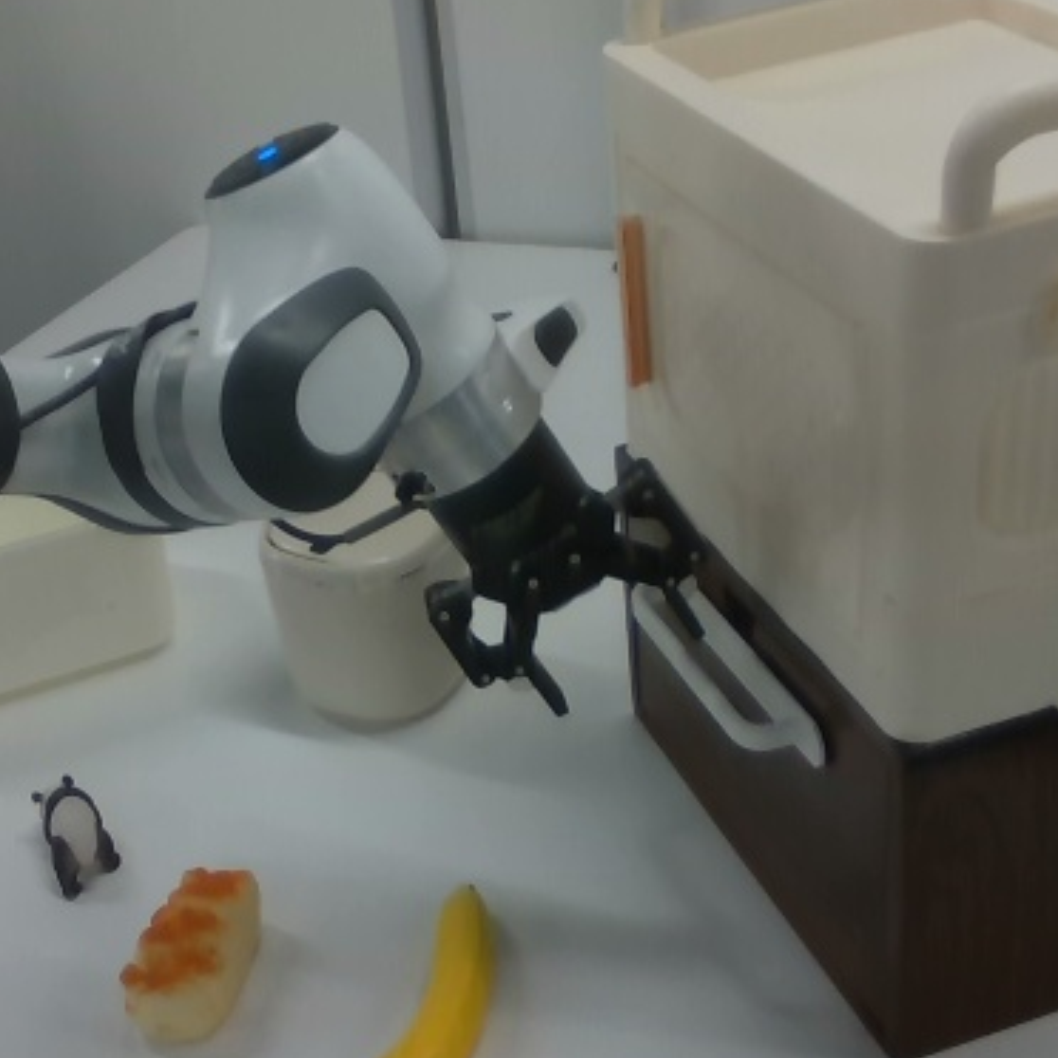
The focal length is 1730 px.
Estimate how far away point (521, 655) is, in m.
0.926
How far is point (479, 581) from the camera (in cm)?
90.0
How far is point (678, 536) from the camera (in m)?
0.896
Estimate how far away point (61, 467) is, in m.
0.791
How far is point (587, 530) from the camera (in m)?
0.889
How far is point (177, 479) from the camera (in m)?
0.758
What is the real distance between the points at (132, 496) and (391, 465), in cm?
12.8
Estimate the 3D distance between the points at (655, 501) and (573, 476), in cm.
4.7
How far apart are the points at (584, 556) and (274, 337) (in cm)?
23.6
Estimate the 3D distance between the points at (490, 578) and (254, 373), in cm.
22.5
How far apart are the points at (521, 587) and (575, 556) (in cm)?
3.2
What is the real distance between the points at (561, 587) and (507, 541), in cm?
6.2
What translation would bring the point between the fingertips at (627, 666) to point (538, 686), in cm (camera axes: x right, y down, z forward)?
-5.0, 1.0, -1.3
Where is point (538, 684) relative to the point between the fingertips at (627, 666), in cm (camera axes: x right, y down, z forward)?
-5.0, 0.9, -1.4
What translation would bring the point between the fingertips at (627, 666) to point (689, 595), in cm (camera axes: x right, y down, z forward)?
3.0, -3.9, -2.9
